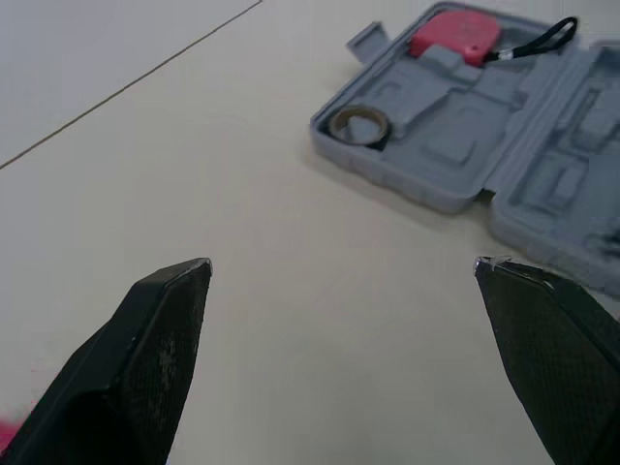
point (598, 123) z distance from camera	23.6 centimetres
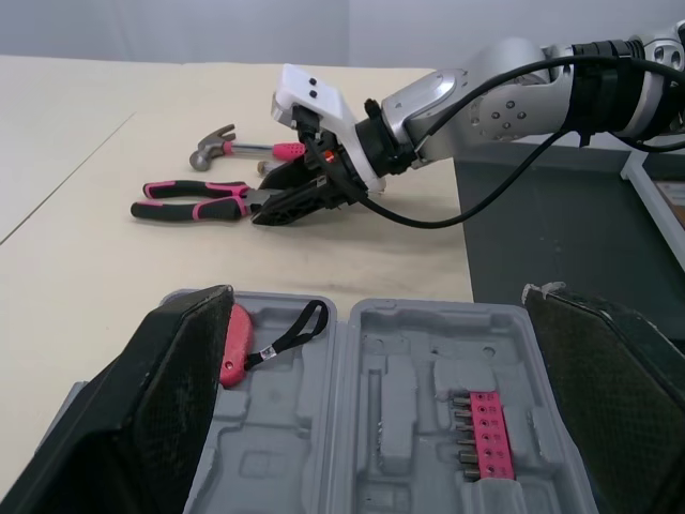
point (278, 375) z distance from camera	25.8 centimetres
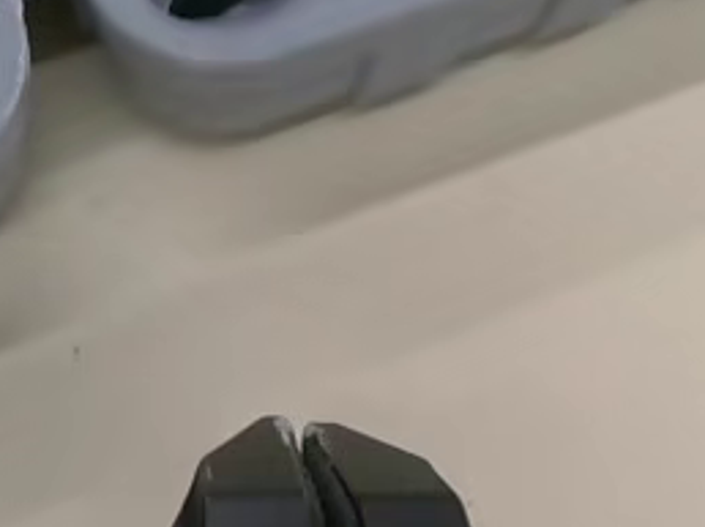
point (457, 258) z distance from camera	13.9 centimetres
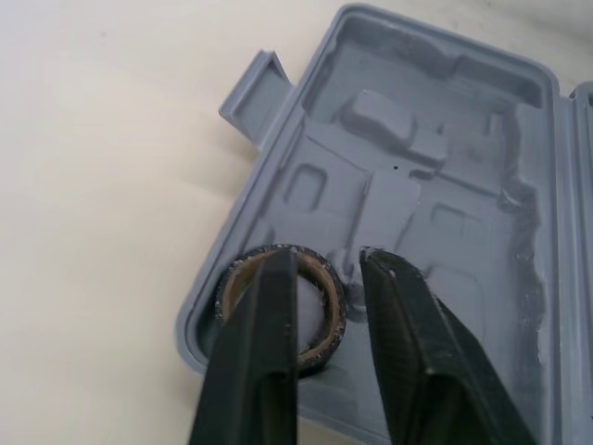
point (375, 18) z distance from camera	18.4 centimetres
